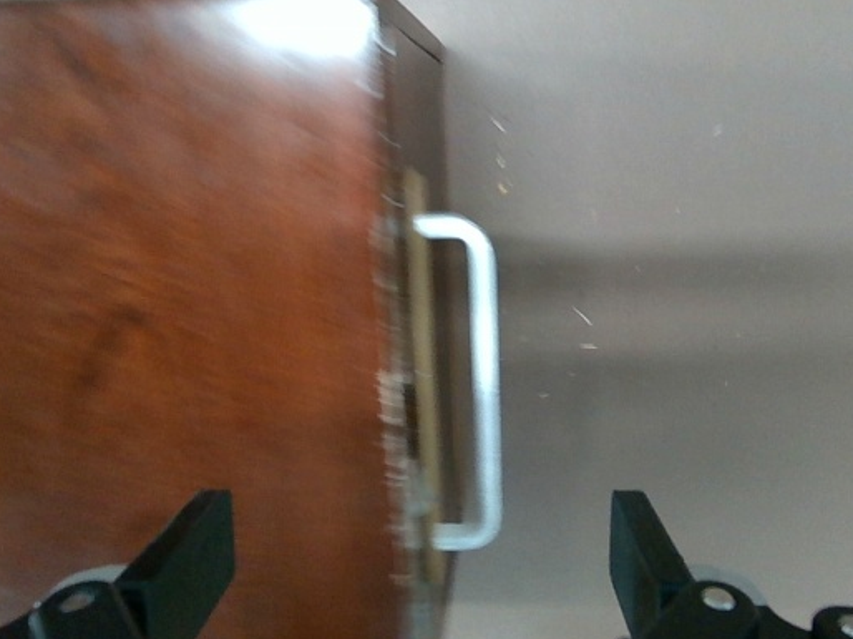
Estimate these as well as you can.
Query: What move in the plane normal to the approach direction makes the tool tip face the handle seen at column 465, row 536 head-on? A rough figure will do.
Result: 1 centimetre right; 8 centimetres down
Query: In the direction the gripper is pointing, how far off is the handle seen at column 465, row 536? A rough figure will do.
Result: about 14 centimetres
